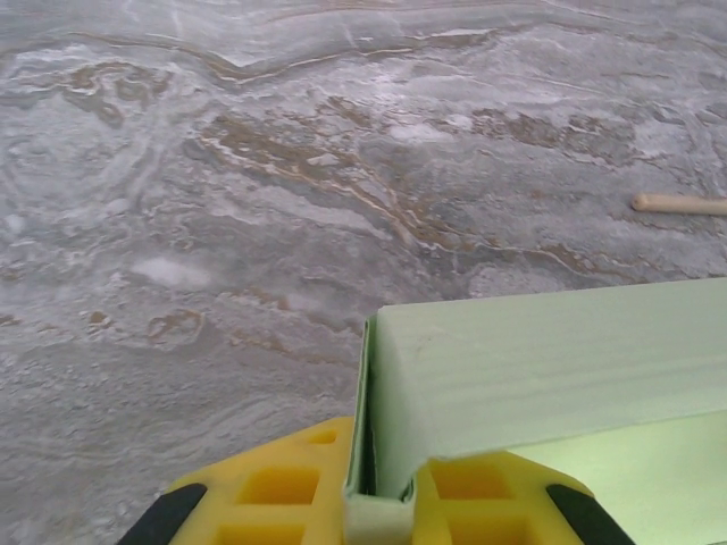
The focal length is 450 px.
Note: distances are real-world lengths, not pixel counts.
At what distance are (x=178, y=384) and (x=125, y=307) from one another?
1.60 inches

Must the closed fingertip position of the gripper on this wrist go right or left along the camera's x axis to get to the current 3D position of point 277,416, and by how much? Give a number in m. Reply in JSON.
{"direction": "left", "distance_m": 0.037}

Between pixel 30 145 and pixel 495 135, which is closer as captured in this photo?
pixel 30 145

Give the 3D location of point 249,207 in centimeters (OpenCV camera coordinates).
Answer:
(-5.8, -3.2, 21.6)

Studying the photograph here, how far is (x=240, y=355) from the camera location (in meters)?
0.181

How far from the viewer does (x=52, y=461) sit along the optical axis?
0.152 m

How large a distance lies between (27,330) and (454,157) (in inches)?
8.73

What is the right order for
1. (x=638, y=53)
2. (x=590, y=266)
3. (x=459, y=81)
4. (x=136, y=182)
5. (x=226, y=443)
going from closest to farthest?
(x=226, y=443) < (x=136, y=182) < (x=590, y=266) < (x=459, y=81) < (x=638, y=53)

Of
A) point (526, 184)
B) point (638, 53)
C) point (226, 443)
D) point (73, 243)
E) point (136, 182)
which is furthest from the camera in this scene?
point (638, 53)

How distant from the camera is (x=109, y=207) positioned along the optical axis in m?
0.202

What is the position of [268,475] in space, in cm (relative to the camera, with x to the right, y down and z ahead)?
(-1.6, 3.2, 7.0)

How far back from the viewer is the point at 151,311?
183mm

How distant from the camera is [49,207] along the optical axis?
197 millimetres

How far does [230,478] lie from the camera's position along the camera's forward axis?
0.212ft

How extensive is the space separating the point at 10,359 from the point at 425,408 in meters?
0.178

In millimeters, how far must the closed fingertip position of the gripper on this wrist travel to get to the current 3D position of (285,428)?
89

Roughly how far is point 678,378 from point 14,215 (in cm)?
24.1

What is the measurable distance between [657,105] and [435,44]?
0.558 feet

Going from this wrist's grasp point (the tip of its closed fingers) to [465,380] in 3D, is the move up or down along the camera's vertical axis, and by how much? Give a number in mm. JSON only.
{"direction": "up", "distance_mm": 20}

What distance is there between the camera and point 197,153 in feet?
0.742

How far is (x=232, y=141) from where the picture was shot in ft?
0.768

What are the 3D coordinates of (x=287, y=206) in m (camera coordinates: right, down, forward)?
(-0.040, -0.033, 0.221)

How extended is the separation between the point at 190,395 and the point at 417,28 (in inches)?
11.12

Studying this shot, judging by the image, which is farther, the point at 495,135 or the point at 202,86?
the point at 495,135

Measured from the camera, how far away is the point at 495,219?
242 mm

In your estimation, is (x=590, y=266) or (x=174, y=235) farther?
(x=590, y=266)

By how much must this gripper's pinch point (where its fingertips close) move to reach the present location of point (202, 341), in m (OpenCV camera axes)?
(-0.069, -0.007, 0.088)
